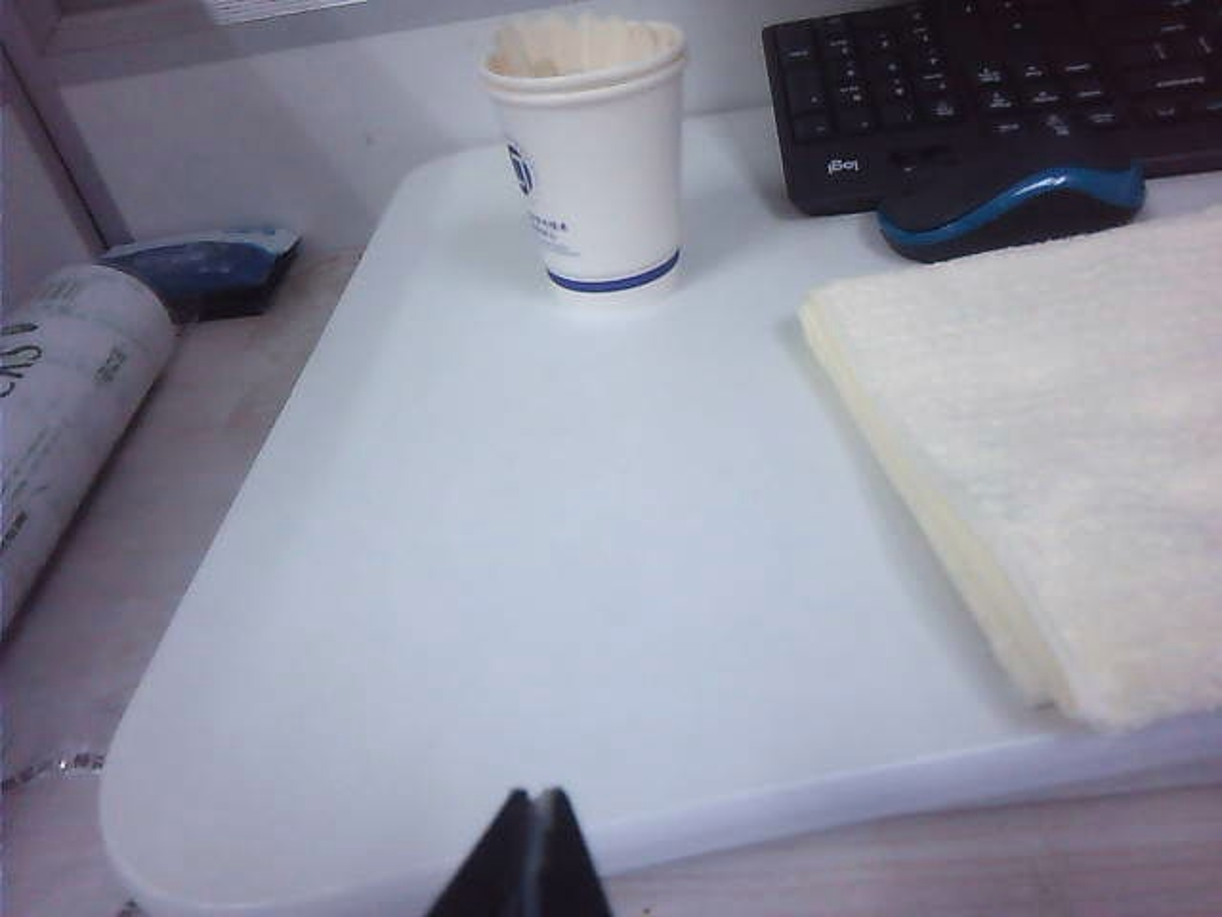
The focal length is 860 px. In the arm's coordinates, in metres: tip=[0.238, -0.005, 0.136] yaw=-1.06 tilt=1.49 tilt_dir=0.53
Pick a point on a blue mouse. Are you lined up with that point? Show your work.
Blue mouse: at (1011, 207)
Spot straight below the gripper: below the image
Offset right in the image ≈ 0.144 m
Offset up in the image ≈ 0.262 m
Image right, in the arm's axes = (cos(yaw), sin(yaw)) = (cos(-1.06), sin(-1.06)) = (0.489, -0.872)
Image up, in the arm's axes = (-sin(yaw), cos(yaw)) = (0.872, 0.489)
Move = offset right × image right + offset up × image up = 0.144 × (0.489, -0.872) + 0.262 × (0.872, 0.489) = (0.299, 0.003) m
New position = tip + move = (0.238, -0.005) + (0.299, 0.003) = (0.537, -0.002) m
Distance to move = √(0.299² + 0.003²) = 0.299 m
Lined up (within 0.02 m)? 0.299 ≥ 0.02, so no
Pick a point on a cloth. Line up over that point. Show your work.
Cloth: at (1070, 459)
Spot straight below the gripper: below the image
Offset right in the image ≈ 0.111 m
Offset up in the image ≈ 0.123 m
Image right, in the arm's axes = (cos(yaw), sin(yaw)) = (cos(-1.06), sin(-1.06)) = (0.489, -0.872)
Image up, in the arm's axes = (-sin(yaw), cos(yaw)) = (0.872, 0.489)
Move = offset right × image right + offset up × image up = 0.111 × (0.489, -0.872) + 0.123 × (0.872, 0.489) = (0.162, -0.037) m
New position = tip + move = (0.238, -0.005) + (0.162, -0.037) = (0.400, -0.042) m
Distance to move = √(0.162² + (-0.037)²) = 0.166 m
Lined up to begin with (within 0.02 m)? 0.166 ≥ 0.02, so no
